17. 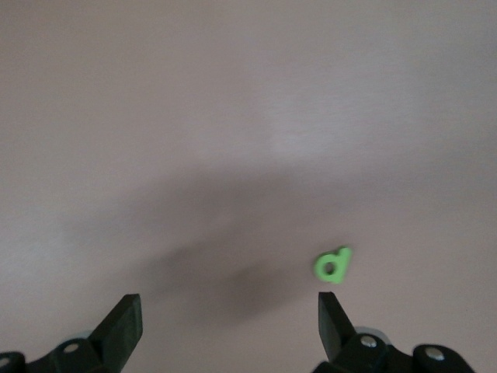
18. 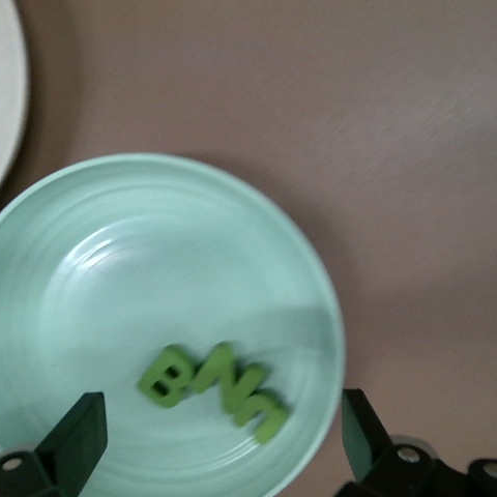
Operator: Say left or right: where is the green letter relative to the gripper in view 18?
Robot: Left.
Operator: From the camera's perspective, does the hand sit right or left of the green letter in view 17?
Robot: Left.
